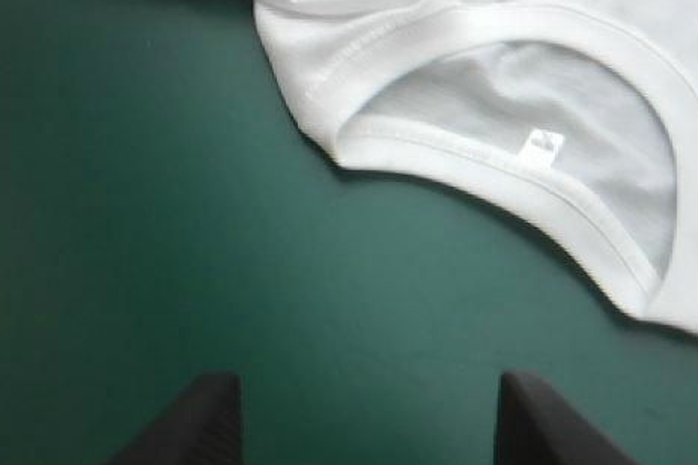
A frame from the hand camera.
**Tell me the gap between the fingertips and the collar at x=688, y=191.**
24.8 cm

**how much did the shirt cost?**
Can't tell the shirt's price from a photo.

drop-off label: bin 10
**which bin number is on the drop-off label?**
Bin 10

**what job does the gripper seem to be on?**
Probably handling or folding laundry

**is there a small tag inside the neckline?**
Yes, there's a small white tag inside the neckline.

